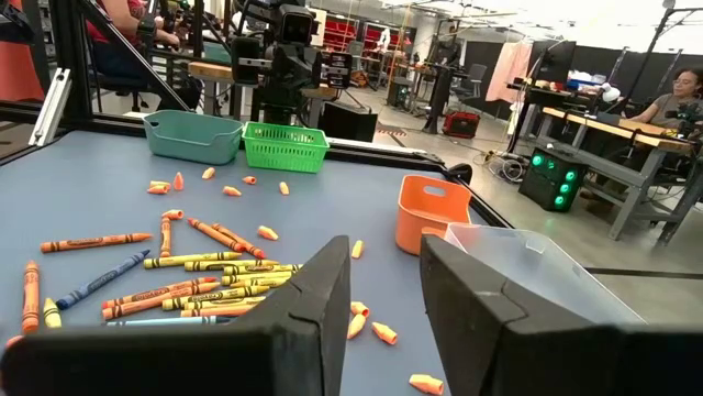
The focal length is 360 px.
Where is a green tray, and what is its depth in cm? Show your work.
Position in the image: (287, 147)
Endpoints: (245, 143), (325, 151)
Size in pixels = √((325 - 245)² + (151 - 143)²) = 80 px
True size ≈ 13.7 cm
Distance = focal length · true size / size in pixels = 360 · 13.7 / 80 = 61.6 cm
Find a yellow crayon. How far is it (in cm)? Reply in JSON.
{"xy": [165, 262], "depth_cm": 34.5}
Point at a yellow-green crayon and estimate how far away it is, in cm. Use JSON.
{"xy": [245, 292], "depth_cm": 32.9}
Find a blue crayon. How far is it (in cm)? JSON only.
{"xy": [89, 287], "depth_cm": 30.1}
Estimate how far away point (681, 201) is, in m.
3.063
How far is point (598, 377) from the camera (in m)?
0.039
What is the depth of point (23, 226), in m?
0.369
